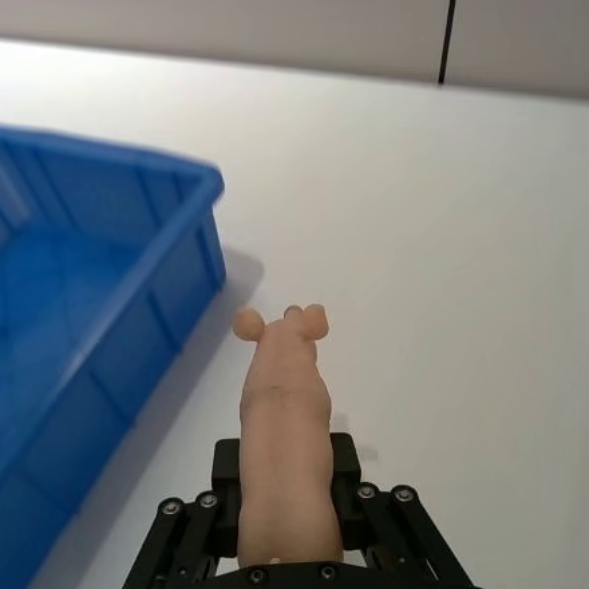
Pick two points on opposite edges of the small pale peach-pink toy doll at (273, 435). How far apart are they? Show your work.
Actual size ≈ 2.6 cm
Edge pixels: (240, 437), (329, 434)
Apparent size = √((329 − 240)² + (437 − 434)²) = 89 px
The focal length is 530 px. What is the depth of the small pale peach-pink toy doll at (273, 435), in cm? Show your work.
Depth = focal length × actual size / apparent size = 530 × 2.6 / 89 = 15.5 cm
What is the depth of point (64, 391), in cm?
20.0
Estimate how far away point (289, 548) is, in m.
0.133
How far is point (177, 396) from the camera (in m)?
0.272
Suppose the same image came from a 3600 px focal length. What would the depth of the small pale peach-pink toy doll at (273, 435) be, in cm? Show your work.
Depth = focal length × actual size / apparent size = 3600 × 2.6 / 89 = 105.2 cm
